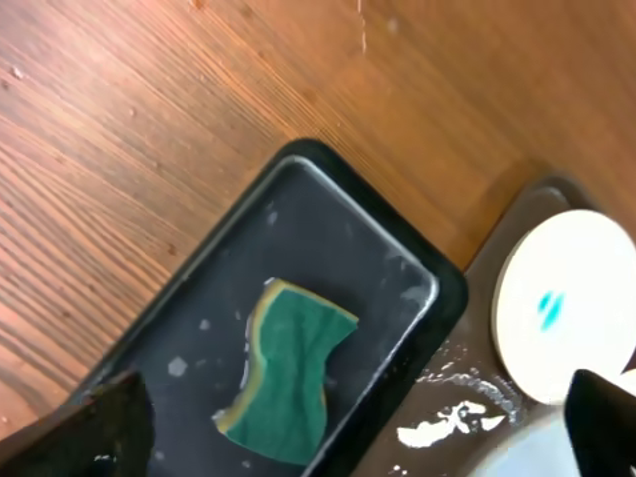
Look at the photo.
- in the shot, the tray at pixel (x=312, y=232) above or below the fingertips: above
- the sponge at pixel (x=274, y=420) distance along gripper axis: 142mm
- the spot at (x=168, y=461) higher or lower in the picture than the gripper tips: lower
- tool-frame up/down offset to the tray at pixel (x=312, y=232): 66mm down
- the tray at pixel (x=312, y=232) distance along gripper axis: 225mm
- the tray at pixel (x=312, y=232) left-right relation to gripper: left
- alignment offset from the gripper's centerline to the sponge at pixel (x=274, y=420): 59mm to the left, 170mm down
